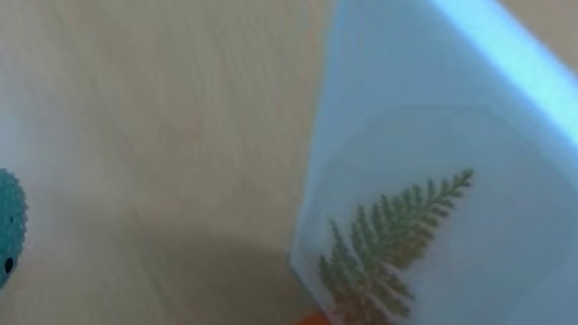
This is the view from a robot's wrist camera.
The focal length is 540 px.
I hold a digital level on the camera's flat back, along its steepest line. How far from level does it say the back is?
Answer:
27°
